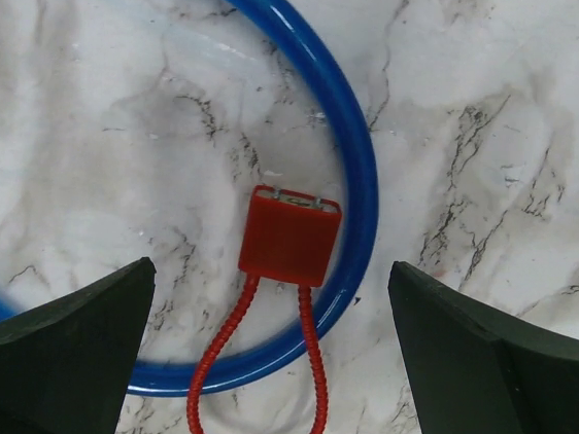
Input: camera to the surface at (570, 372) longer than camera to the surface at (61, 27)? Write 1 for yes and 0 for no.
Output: 0
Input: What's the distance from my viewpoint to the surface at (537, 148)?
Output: 0.155 metres
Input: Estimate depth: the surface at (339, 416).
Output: 0.203 metres
